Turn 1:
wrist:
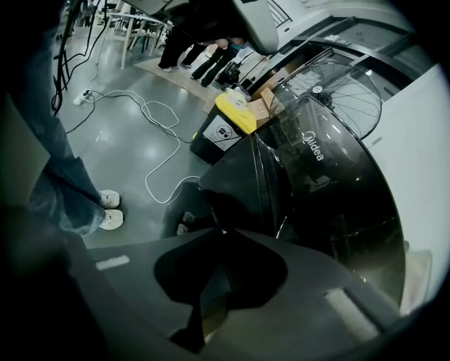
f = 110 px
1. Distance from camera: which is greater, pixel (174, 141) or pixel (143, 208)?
Pixel (174, 141)
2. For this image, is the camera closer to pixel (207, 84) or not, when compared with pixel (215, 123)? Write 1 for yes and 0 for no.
0
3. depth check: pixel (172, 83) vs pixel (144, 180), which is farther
Pixel (172, 83)
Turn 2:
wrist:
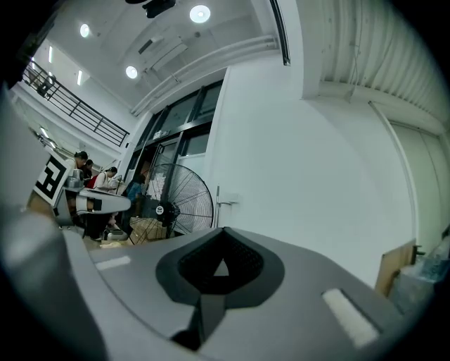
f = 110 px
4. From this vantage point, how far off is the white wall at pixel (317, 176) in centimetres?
66.3 cm
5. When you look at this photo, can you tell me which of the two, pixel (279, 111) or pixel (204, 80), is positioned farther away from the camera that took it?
Pixel (204, 80)
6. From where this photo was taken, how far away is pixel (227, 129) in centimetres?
117.7 cm
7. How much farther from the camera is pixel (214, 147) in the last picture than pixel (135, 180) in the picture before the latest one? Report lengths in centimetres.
56.4 cm
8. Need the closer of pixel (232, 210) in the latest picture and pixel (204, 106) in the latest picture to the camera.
Pixel (232, 210) in the latest picture
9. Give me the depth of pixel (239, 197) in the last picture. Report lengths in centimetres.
86.2 cm
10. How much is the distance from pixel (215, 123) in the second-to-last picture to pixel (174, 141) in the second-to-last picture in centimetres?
43.6 cm
